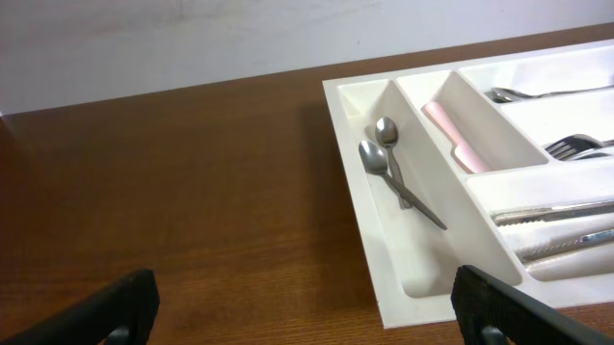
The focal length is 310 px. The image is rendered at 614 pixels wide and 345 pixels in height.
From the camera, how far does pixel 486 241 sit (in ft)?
0.73

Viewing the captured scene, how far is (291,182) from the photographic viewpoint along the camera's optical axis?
35.5cm

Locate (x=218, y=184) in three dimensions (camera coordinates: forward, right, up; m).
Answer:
(0.367, -0.104, -0.014)

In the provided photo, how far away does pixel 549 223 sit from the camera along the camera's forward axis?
10.48 inches

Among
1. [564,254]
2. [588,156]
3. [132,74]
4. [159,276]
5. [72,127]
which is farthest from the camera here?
[132,74]

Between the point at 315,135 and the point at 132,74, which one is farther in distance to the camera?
the point at 132,74

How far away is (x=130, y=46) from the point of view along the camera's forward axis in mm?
550

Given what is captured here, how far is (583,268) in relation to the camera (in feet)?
0.76

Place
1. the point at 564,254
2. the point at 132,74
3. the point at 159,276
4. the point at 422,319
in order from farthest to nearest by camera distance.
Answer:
the point at 132,74 → the point at 159,276 → the point at 564,254 → the point at 422,319

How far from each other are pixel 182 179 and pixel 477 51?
0.54 meters

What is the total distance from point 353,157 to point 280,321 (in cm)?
15.5

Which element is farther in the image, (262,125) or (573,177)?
(262,125)

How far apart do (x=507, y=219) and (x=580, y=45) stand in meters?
0.33

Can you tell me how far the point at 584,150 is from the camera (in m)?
0.32

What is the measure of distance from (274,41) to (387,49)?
21.3cm

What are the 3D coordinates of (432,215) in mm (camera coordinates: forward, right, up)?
(287, 115, -39)

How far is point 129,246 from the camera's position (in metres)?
0.31

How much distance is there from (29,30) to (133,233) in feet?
1.50

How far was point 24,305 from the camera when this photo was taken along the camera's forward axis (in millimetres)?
274

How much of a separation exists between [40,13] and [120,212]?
407mm

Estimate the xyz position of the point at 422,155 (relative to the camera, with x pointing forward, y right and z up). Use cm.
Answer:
(32.1, 11.9, 1.7)

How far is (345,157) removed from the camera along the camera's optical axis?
0.976ft
